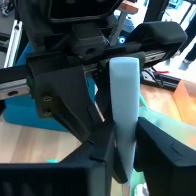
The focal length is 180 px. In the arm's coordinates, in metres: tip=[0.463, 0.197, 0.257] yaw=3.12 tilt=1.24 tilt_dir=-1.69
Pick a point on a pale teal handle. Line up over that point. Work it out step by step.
Pale teal handle: pixel (123, 125)
Going straight down, the gripper lands at: (129, 127)
Gap right in the picture ≈ -0.007 m
Gap up in the picture ≈ -0.008 m
Picture right, in the arm's axes = (cos(yaw), sin(yaw)) = (cos(3.12), sin(3.12)) = (-1.000, 0.022)
Picture up, in the arm's axes = (-sin(yaw), cos(yaw)) = (-0.022, -1.000)
Move = gap right · picture right + gap up · picture up = -0.007 · (-1.000, 0.022) + (-0.008) · (-0.022, -1.000) = (0.007, 0.008) m
Target = tip + move = (0.463, 0.197) + (0.007, 0.008) = (0.470, 0.205) m
Length of the move = √(0.007² + 0.008²) = 0.011 m
Already lined up (within 0.02 m)? 0.011 < 0.02, so yes
